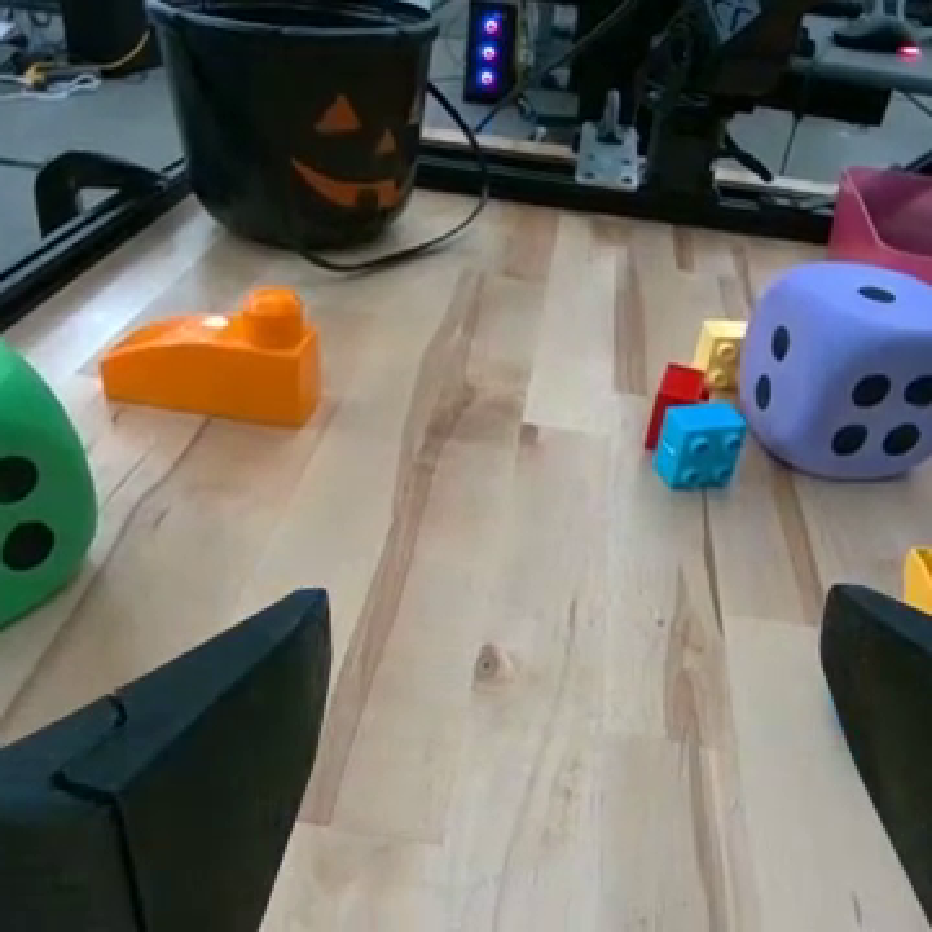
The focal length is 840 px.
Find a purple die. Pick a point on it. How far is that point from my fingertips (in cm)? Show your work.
Where the fingertips would meet: pixel (587, 620), depth ≈ 11.0 cm
Purple die: pixel (860, 353), depth ≈ 35.6 cm
Ahead = object depth - fingertip depth = 35.6 - 11.0 = 24.6 cm
Right of the fingertips ≈ 13.9 cm
Down from the fingertips ≈ -7.0 cm
Straight-line distance = √(ahead² + right² + down²) = √(24.6² + 13.9² + (-7.0)²) = 29.1 cm
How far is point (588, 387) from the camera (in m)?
0.44
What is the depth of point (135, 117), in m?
3.35
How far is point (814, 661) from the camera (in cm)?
30.0
